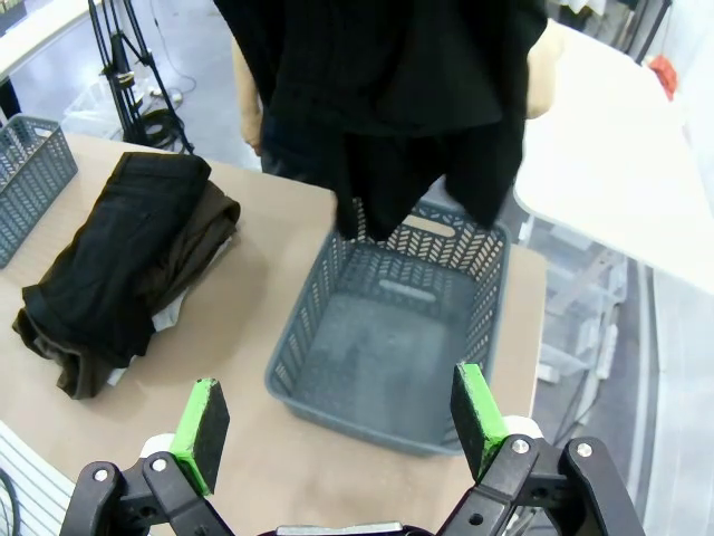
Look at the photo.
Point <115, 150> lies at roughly 0.73 metres from the camera.
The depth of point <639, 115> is 0.96 metres.
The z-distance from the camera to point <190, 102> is 2.19 metres.
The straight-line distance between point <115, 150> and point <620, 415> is 1.93 metres.
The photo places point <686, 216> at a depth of 0.75 metres.
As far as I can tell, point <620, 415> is 1.37 metres from the camera.
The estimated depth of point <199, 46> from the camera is 2.59 metres.
